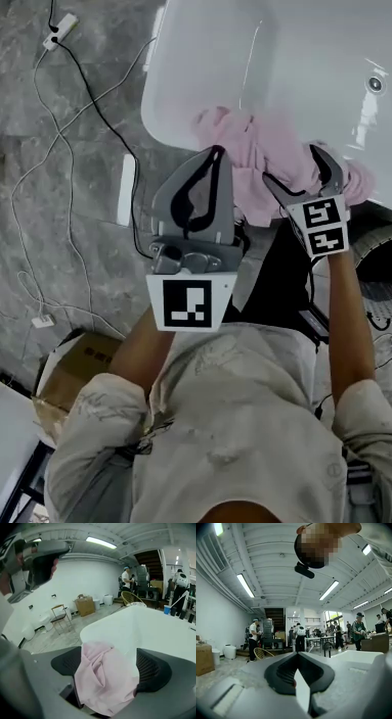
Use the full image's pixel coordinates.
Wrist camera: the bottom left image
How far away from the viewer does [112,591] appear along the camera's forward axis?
3.262 metres

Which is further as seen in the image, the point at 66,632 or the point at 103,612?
the point at 103,612

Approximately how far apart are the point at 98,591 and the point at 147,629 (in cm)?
299.0

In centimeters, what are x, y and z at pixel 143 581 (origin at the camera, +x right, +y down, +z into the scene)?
(205.3, -187.7, 187.6)

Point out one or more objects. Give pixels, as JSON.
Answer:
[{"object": "cloth", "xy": [103, 676]}]

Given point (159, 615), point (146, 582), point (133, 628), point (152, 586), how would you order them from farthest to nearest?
point (146, 582) → point (152, 586) → point (133, 628) → point (159, 615)

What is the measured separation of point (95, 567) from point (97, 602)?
1933 millimetres

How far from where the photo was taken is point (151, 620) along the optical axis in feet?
1.442

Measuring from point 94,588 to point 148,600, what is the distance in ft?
8.441

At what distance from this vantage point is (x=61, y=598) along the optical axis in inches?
90.06

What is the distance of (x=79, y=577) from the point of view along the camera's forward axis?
90.01 inches

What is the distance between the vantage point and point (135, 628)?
0.604m

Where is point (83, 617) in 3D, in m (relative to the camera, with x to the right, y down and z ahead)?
(-0.544, -0.121, 2.203)

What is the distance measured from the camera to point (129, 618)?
586 millimetres

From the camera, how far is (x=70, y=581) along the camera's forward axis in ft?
7.246

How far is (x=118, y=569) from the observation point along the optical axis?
2827mm

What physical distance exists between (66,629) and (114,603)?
2549 mm

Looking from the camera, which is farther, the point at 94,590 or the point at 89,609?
the point at 94,590
